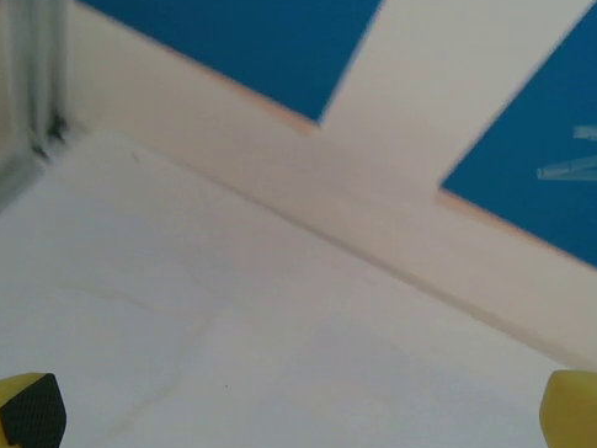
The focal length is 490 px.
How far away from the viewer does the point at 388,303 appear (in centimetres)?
51.3

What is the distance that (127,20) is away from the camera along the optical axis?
423mm

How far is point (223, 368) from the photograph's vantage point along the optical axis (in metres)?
0.405

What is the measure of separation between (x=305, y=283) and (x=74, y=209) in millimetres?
232

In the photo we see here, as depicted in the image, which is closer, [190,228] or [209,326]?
[209,326]

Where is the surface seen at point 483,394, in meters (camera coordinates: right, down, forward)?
(0.184, 0.170, 0.484)

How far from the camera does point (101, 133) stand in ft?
1.686

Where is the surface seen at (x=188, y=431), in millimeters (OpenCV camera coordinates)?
(-83, 157, 365)

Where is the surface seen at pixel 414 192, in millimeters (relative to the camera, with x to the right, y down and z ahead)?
(110, -30, 462)

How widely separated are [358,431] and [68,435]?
0.748ft

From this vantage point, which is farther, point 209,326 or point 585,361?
point 585,361

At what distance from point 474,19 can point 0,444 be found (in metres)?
0.366

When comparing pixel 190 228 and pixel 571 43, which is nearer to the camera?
pixel 571 43

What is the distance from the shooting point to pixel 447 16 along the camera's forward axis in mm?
348

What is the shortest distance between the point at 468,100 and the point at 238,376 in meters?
0.293

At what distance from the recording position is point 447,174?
1.435ft

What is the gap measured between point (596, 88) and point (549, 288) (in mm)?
222

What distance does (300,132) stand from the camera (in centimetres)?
45.2

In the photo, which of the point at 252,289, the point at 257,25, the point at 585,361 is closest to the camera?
the point at 257,25

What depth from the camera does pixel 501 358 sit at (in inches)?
20.51

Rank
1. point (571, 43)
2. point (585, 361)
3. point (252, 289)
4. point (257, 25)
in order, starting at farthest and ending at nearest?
point (585, 361) → point (252, 289) → point (257, 25) → point (571, 43)

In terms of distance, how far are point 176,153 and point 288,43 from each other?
187mm

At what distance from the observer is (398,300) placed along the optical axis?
1.707ft
